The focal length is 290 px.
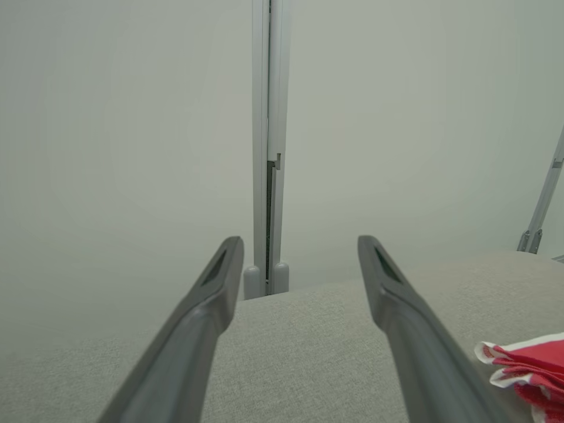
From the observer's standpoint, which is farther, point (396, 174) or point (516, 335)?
point (396, 174)

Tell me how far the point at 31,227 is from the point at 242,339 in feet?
1.541

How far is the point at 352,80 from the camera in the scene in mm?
616

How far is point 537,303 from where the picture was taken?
34.3 centimetres

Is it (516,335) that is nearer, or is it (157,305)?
(516,335)

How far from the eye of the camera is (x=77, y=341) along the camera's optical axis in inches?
11.94

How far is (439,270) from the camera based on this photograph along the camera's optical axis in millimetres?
449

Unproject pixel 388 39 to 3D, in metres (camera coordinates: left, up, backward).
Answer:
(-0.228, 0.370, -0.611)

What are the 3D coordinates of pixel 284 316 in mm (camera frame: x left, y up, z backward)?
(-4, -124, -335)

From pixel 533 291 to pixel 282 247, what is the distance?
489mm

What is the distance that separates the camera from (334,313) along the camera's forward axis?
13.25 inches

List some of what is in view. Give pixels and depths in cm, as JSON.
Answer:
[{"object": "pale wall", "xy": [108, 118], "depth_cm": 51.3}]

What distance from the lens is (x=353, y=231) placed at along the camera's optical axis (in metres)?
0.746

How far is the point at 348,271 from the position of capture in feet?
2.586

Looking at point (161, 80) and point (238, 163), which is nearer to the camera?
point (161, 80)

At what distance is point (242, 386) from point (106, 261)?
468 millimetres

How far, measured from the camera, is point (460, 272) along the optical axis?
441 millimetres

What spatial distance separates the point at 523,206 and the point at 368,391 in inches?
42.39
